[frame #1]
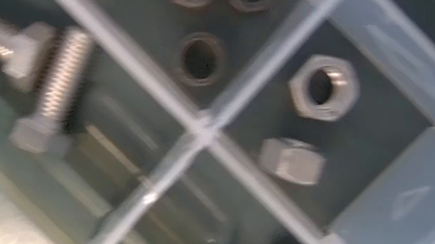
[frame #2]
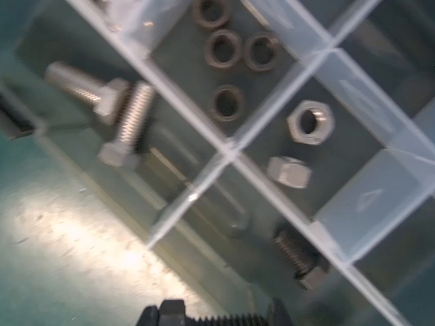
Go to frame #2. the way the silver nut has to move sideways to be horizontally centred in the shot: left.
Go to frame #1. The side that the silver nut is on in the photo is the right.
